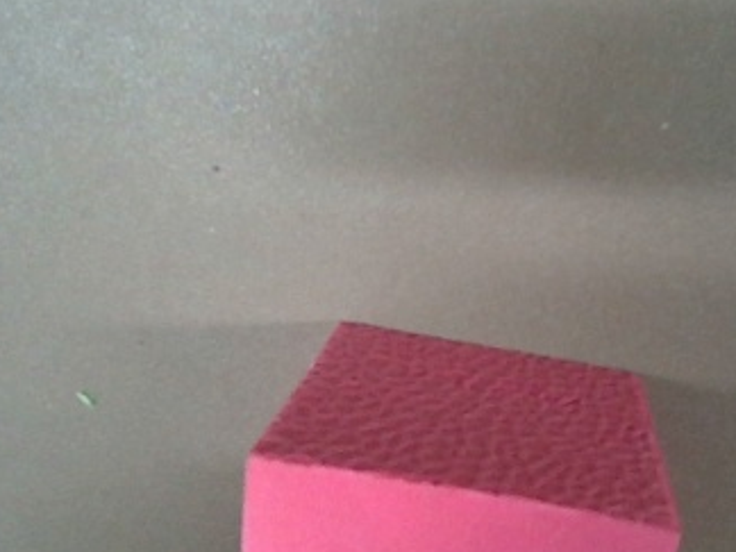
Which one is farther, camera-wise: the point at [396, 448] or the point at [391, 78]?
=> The point at [391, 78] lies farther out.
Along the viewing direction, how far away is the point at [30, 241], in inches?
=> It's 7.2 inches away.
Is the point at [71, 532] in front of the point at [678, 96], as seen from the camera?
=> Nope.
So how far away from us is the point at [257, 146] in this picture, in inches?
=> Maybe 6.7 inches.
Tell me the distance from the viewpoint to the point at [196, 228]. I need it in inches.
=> Its depth is about 7.0 inches.
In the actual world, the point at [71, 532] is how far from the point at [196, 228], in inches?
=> Close to 3.0 inches.
